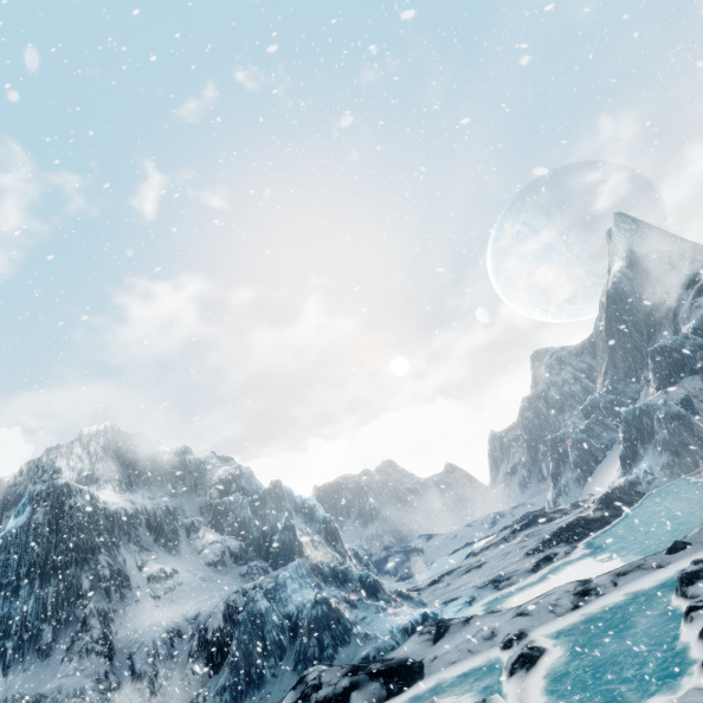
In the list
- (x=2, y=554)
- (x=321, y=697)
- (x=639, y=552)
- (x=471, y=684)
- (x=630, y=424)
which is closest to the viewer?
(x=471, y=684)

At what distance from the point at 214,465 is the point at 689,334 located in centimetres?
5284

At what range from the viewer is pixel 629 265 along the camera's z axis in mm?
56345

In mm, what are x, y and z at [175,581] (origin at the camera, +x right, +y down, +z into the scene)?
(-13025, 17111, 29001)

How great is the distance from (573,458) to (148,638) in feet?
141

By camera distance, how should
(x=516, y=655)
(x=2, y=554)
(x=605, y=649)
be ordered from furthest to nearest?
1. (x=2, y=554)
2. (x=516, y=655)
3. (x=605, y=649)

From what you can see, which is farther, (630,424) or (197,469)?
(197,469)

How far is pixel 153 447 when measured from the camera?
159ft

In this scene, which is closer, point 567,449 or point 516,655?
point 516,655

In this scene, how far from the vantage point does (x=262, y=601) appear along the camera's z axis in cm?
2012

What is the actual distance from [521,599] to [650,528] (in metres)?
7.83

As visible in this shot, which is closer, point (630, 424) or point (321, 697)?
point (321, 697)

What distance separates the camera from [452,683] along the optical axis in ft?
36.6

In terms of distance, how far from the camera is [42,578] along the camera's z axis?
25.5 meters

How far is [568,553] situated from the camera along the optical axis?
64.3 feet

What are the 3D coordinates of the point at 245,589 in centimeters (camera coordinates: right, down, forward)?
(-577, 1307, 2128)

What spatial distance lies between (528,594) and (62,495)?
108 ft

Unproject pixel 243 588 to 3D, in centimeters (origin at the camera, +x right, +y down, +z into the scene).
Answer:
(-589, 1298, 2124)

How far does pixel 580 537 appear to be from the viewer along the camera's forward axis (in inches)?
854

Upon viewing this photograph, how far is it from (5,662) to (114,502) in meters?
16.2

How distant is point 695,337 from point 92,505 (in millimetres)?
56152

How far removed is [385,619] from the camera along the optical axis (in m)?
19.0

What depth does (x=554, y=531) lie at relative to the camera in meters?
23.3
